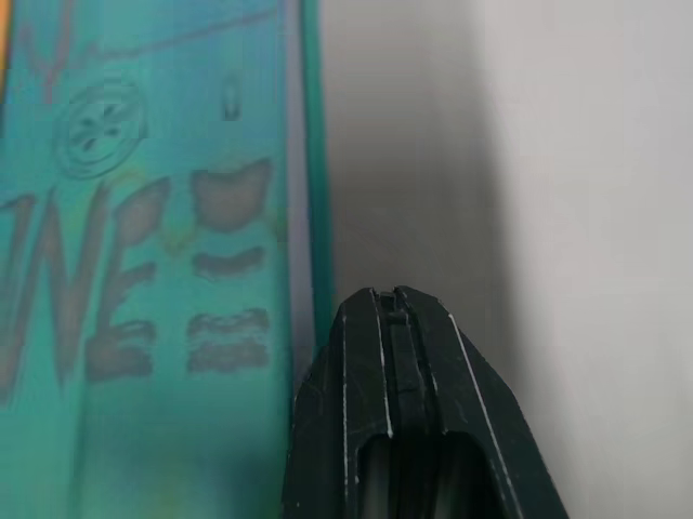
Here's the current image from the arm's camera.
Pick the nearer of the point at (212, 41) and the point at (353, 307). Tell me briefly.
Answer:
The nearer one is the point at (353, 307).
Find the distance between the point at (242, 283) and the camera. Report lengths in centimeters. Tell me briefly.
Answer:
Looks like 9.5 centimetres.
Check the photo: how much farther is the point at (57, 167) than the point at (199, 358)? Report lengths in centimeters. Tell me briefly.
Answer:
It's 2.3 centimetres deeper.
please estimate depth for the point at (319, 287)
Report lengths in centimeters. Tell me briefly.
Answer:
Maybe 9.5 centimetres.
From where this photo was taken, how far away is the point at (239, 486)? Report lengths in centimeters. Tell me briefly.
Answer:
About 8.1 centimetres.
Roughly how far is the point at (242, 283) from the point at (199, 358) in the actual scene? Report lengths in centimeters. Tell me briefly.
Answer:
Just about 1.8 centimetres.
